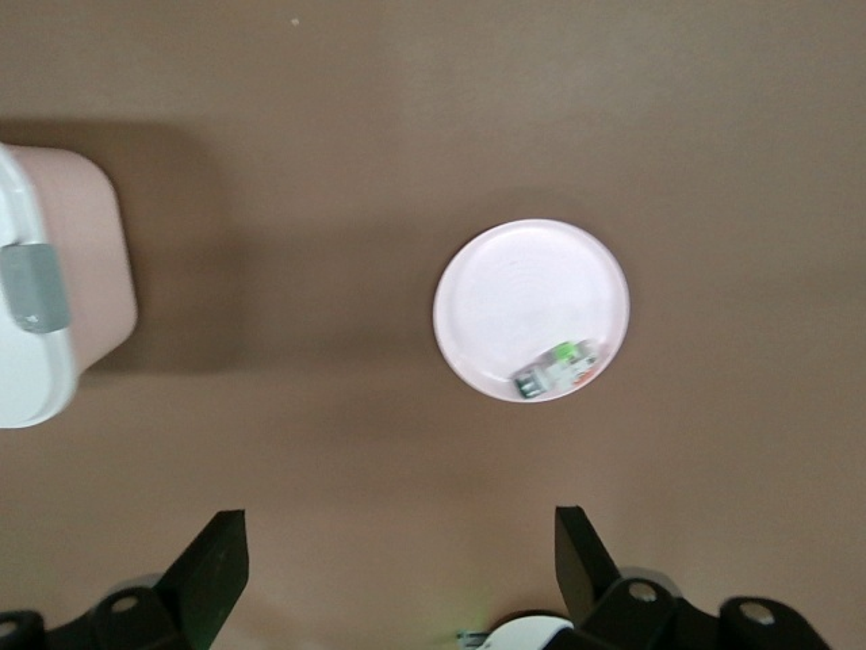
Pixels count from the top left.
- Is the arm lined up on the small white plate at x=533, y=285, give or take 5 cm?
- no
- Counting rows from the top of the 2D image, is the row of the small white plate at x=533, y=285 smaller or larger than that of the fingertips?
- smaller
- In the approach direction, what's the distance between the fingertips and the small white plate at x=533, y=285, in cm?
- 35.5 cm
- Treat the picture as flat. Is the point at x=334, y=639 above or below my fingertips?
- below
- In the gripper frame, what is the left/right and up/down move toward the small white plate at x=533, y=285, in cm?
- 10.9 cm right and 6.0 cm up
